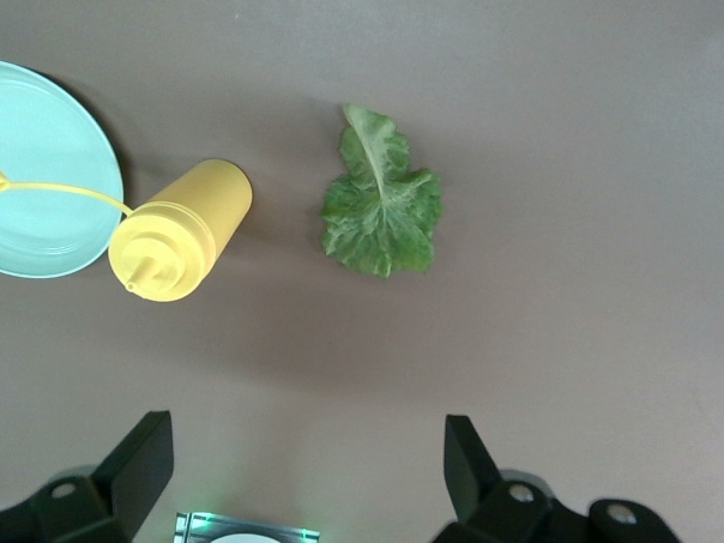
sideways move needed to align with the leaf? right: 4.9 centimeters
Compute the lateral displacement of the blue plate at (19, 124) from the center of the fingertips. left: 27.6 centimeters
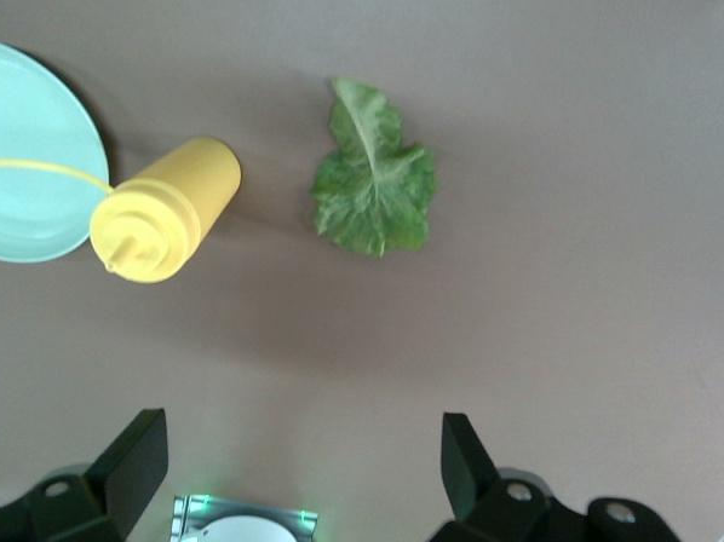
sideways move needed to align with the leaf? right: 4.6 centimeters
Compute the lateral displacement of the blue plate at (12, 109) from the center of the fingertips. left: 27.3 centimeters
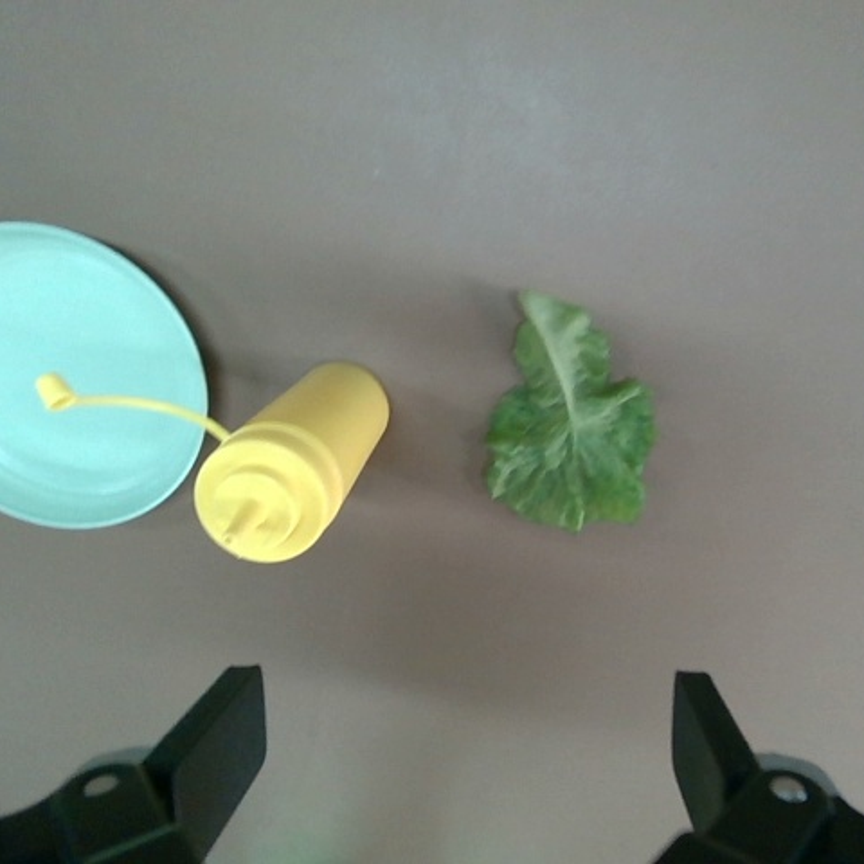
sideways move needed to align with the leaf? right: 4.7 centimeters
Compute the lateral displacement of the blue plate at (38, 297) from the center of the fingertips. left: 29.4 centimeters
